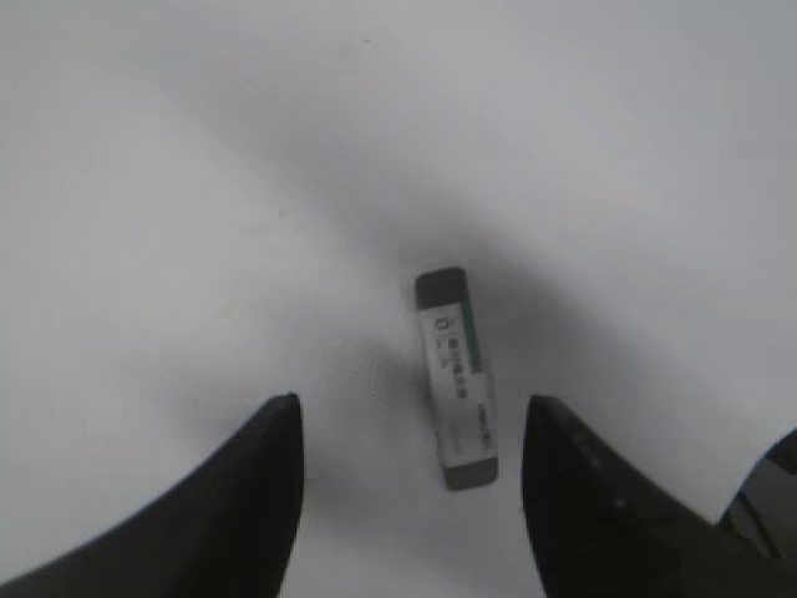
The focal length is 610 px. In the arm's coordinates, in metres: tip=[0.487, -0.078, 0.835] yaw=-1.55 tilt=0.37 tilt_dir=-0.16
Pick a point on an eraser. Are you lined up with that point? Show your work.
Eraser: at (457, 380)
Going straight down, the gripper lands at: (393, 393)
Gap right in the picture ≈ 0.018 m
Gap up in the picture ≈ 0.006 m
Picture right, in the arm's axes = (cos(yaw), sin(yaw)) = (cos(-1.55), sin(-1.55)) = (0.021, -1.000)
Picture up, in the arm's axes = (-sin(yaw), cos(yaw)) = (1.000, 0.021)
Move = gap right × picture right + gap up × picture up = 0.018 × (0.021, -1.000) + 0.006 × (1.000, 0.021) = (0.006, -0.018) m
Goal = tip + move = (0.487, -0.078) + (0.006, -0.018) = (0.493, -0.096) m
Distance to move = √(0.006² + (-0.018)²) = 0.019 m
Lined up (within 0.02 m)? 0.019 < 0.02, so yes
